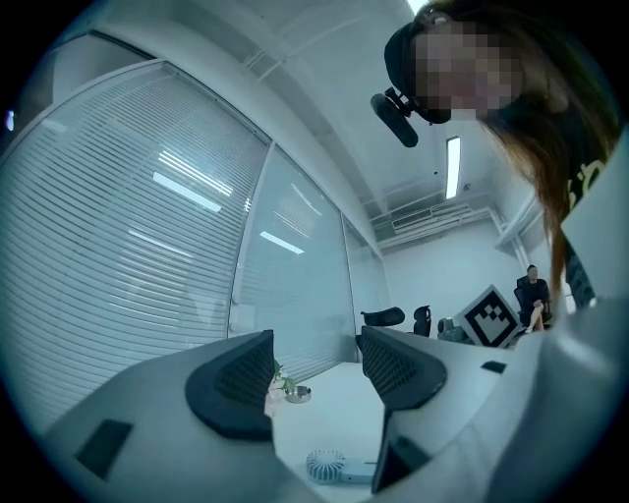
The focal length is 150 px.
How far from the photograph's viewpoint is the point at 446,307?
236.6cm

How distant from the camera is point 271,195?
2.761ft

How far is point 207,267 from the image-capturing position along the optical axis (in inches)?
17.82

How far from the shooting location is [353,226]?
6.790ft

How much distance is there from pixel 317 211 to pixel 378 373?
130.2 centimetres

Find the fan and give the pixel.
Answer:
[327, 466]

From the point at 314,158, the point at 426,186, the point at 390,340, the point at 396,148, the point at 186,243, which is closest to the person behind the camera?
the point at 390,340

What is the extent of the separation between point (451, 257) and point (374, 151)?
2795 millimetres

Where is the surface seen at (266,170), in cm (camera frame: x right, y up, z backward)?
(-31.2, 52.5, -85.7)

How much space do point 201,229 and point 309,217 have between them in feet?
2.556

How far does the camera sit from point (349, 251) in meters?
1.637

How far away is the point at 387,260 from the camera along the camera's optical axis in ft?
11.242

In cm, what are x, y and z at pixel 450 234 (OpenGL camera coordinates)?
(320.2, 41.8, -277.5)

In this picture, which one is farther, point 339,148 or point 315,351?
point 339,148

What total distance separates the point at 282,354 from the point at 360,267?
1.451m

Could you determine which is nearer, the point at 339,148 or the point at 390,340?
the point at 390,340

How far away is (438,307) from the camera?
2.454m

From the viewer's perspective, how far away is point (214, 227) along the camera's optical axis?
0.513 metres
